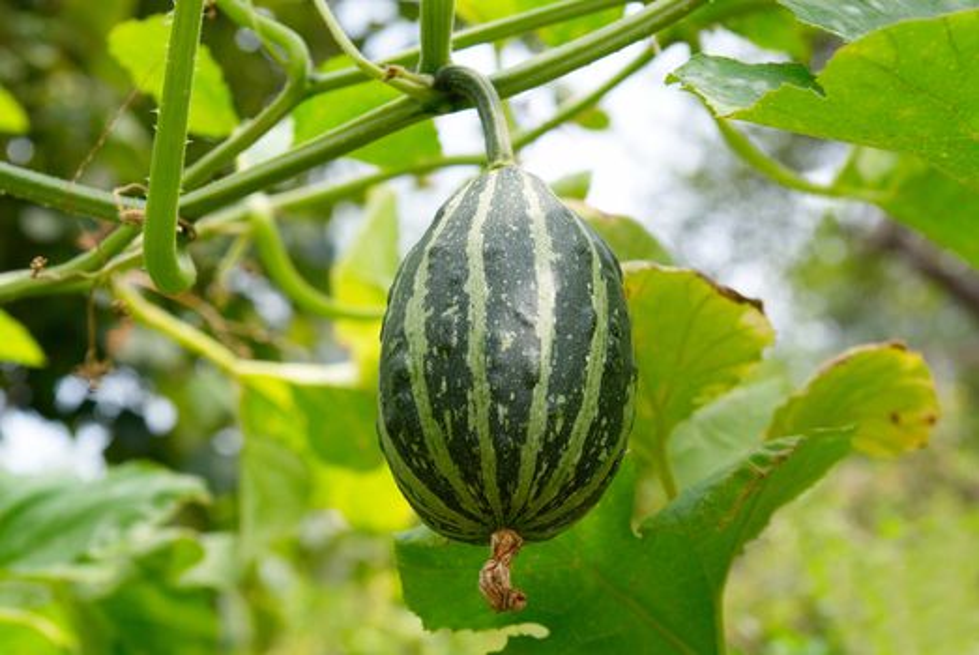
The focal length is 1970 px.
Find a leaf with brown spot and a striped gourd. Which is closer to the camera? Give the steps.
Leaf with brown spot: pixel (867, 399), depth ≈ 95.9 cm
Striped gourd: pixel (506, 362), depth ≈ 71.9 cm
Comparison: 71.9 < 95.9
Closer to the camera: striped gourd
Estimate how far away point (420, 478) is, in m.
0.732
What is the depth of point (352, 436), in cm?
125.1
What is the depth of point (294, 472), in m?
1.399
